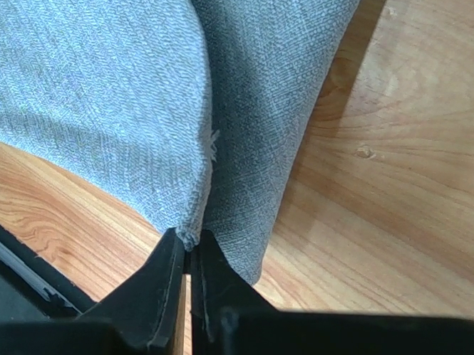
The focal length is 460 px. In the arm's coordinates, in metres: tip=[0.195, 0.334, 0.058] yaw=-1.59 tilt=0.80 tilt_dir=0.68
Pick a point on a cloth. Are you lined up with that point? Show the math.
Cloth: pixel (125, 51)
Going straight down, the gripper lands at: (218, 220)
Gap right in the picture: about -0.048 m
Gap up in the picture: about 0.059 m
Picture right, in the arm's axes = (cos(yaw), sin(yaw)) = (cos(-1.59), sin(-1.59)) = (-0.019, -1.000)
Picture up, in the arm's axes = (-sin(yaw), cos(yaw)) = (1.000, -0.019)
Move = gap right * picture right + gap up * picture up = -0.048 * (-0.019, -1.000) + 0.059 * (1.000, -0.019) = (0.060, 0.047) m
New position = tip + move = (0.195, 0.334) + (0.060, 0.047) = (0.255, 0.381) m
Length of the move = sqrt(0.060^2 + 0.047^2) = 0.076 m
Lined up (within 0.02 m)? 0.076 >= 0.02, so no
